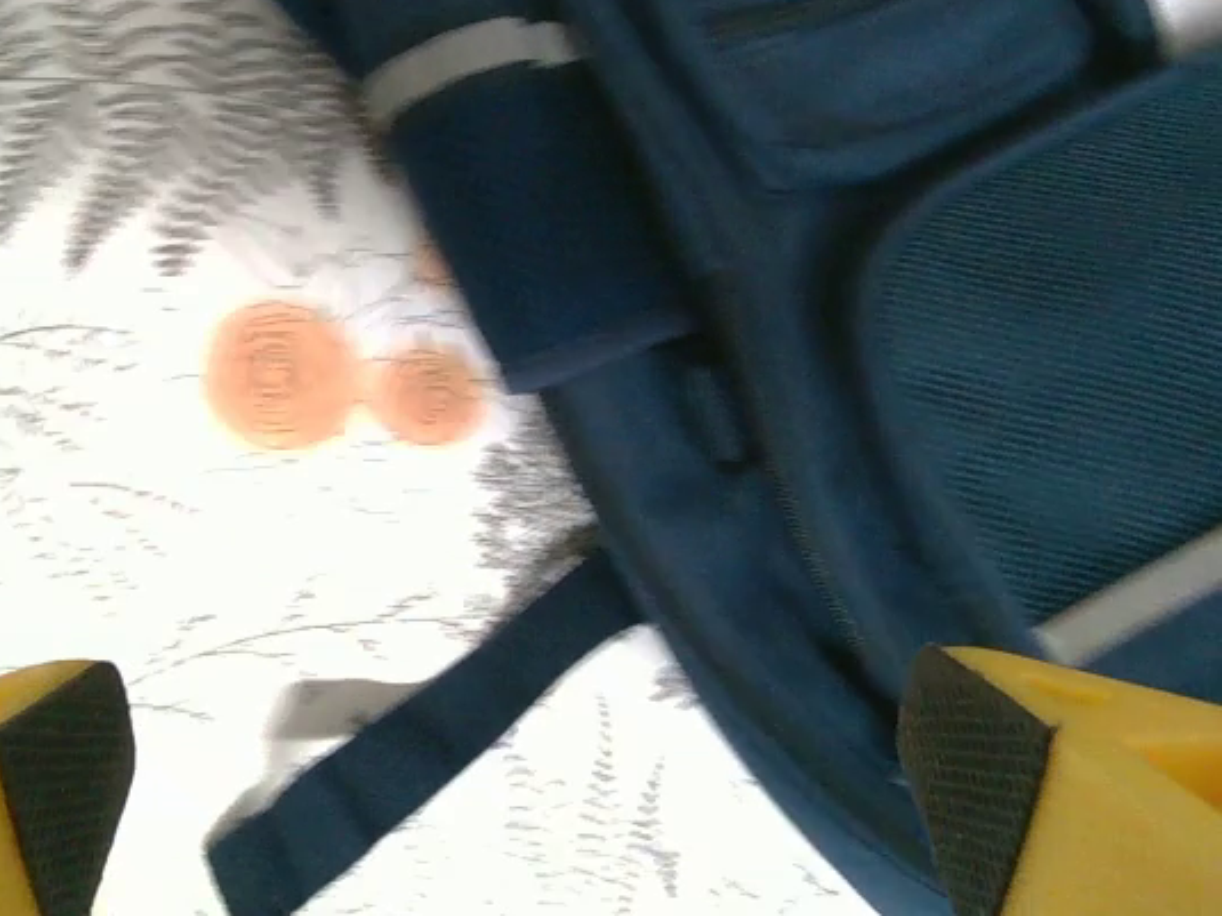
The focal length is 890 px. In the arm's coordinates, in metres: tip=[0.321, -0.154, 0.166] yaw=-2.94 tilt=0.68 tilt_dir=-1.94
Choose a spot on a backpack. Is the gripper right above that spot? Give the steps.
Backpack: pixel (789, 325)
Spot straight below the gripper: (283, 559)
Offset right in the image ≈ 0.102 m
Offset up in the image ≈ 0.055 m
Image right, in the arm's axes = (cos(yaw), sin(yaw)) = (cos(-2.94), sin(-2.94)) = (-0.980, -0.200)
Image up, in the arm's axes = (-sin(yaw), cos(yaw)) = (0.200, -0.980)
Move = offset right × image right + offset up × image up = 0.102 × (-0.980, -0.200) + 0.055 × (0.200, -0.980) = (-0.089, -0.074) m
Goal = tip + move = (0.321, -0.154) + (-0.089, -0.074) = (0.232, -0.228) m
Length of the move = √((-0.089)² + (-0.074)²) = 0.116 m
Lined up (within 0.02 m)? 0.116 ≥ 0.02, so no
